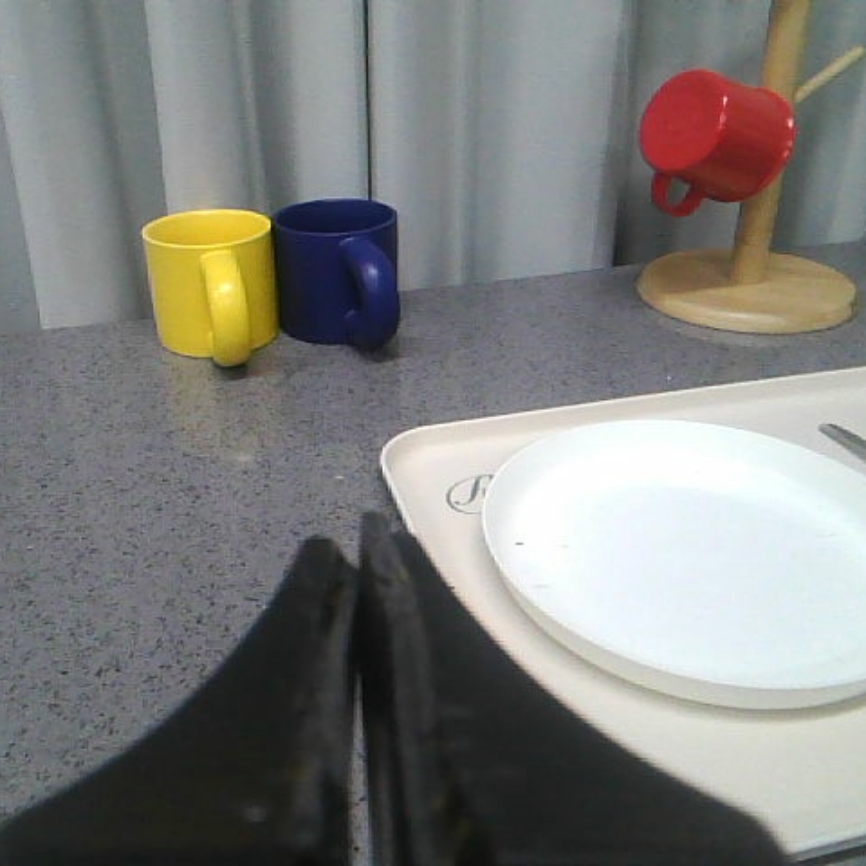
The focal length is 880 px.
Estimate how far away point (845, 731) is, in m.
0.31
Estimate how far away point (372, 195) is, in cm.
67.2
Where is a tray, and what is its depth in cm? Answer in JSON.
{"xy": [836, 774], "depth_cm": 29.2}
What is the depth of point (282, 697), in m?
0.08
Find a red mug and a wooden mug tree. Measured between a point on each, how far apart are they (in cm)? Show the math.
Red mug: at (717, 134), depth ~ 54.0 cm
Wooden mug tree: at (753, 289), depth ~ 64.7 cm
Difference across the image ~ 10.8 cm
Depth difference = 64.7 - 54.0 = 10.7 cm
Total distance = sqrt(difference across the image**2 + depth difference**2) = sqrt(10.8**2 + 10.7**2) = 15.2 cm
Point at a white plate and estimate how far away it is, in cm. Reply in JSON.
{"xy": [717, 563], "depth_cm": 38.8}
